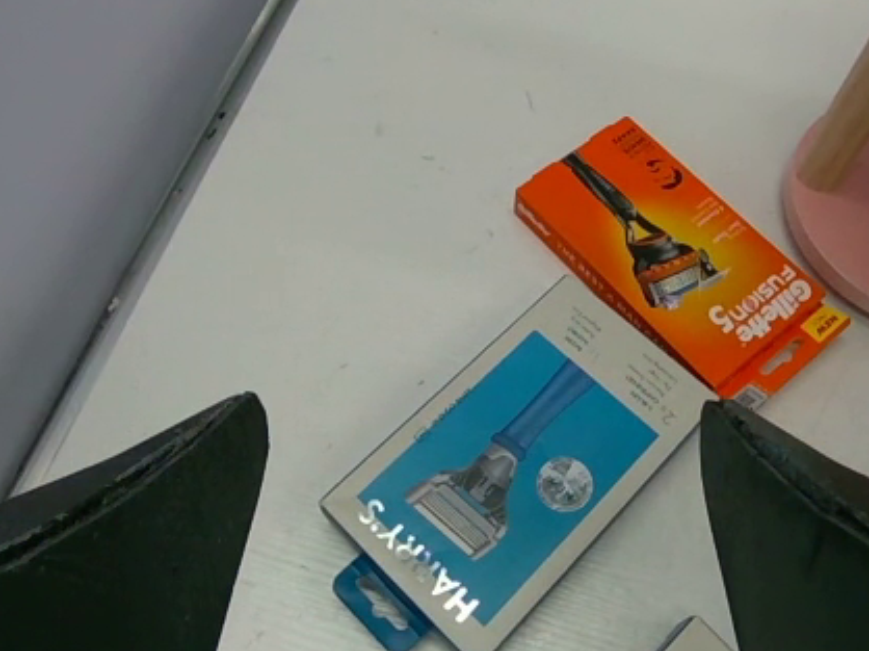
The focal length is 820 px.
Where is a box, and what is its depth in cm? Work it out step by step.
Location: (479, 504)
Edge pixels: (366, 622), (631, 329)
Apparent size = √((631 − 366)² + (622 − 329)²) = 395 px
True size ≈ 20.5 cm
Distance = focal length × true size ÷ apparent size = 820 × 20.5 ÷ 395 = 42.6 cm
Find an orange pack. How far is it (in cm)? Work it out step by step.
Location: (622, 209)
Edge pixels: (563, 161), (798, 369)
Apparent size = √((798 − 563)² + (369 − 161)²) = 314 px
True size ≈ 19.2 cm
Distance = focal length × true size ÷ apparent size = 820 × 19.2 ÷ 314 = 50.1 cm
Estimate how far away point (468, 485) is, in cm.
41.3
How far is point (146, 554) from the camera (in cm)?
10.2
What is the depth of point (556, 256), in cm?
51.7
